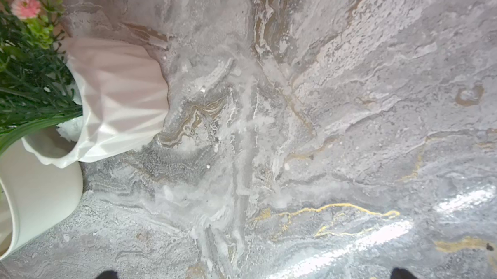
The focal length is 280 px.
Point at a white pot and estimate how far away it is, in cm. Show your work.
Pixel: (119, 79)
Opposite edges: (81, 160), (129, 44)
Span in pixels = √((129 - 81)² + (160 - 44)²) = 126 px
True span ≈ 9.2 cm
Depth = focal length · true span / span in pixels = 280 · 9.2 / 126 = 20.4 cm
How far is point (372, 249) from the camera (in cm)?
20.6
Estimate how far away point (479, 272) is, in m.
0.183
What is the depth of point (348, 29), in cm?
18.6
